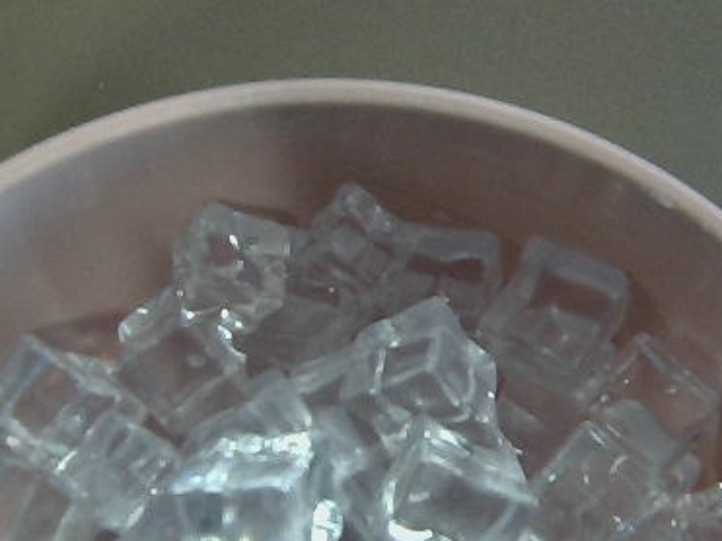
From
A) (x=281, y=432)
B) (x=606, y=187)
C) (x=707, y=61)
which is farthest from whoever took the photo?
(x=707, y=61)

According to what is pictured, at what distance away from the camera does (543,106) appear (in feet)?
0.75

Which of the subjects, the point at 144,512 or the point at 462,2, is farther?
the point at 462,2

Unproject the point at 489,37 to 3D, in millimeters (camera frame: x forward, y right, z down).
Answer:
(230, 33, -59)

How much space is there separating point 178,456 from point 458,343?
0.06 meters

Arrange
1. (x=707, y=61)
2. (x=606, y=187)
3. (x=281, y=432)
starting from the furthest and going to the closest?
(x=707, y=61), (x=281, y=432), (x=606, y=187)

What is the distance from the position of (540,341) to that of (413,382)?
0.03 m

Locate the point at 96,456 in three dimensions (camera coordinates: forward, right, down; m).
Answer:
(0.183, -0.052, 0.037)

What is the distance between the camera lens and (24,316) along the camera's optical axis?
18.2 centimetres

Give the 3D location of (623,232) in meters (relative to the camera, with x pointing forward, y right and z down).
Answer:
(0.156, 0.046, -0.007)

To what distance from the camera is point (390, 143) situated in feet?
0.50

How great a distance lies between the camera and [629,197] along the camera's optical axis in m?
0.14

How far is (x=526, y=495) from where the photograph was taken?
0.17 m

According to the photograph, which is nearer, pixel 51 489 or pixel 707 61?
pixel 51 489

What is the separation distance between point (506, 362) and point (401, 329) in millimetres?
22

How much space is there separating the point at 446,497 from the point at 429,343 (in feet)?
0.10

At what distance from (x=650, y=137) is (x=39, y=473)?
6.43 inches

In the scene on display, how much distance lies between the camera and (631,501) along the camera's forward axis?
0.18m

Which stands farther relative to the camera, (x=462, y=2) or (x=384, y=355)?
(x=462, y=2)

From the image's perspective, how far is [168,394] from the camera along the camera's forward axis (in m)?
0.19

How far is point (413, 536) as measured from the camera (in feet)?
0.55

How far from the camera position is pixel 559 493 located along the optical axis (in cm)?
17.6

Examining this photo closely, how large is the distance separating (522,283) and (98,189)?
8.1 cm
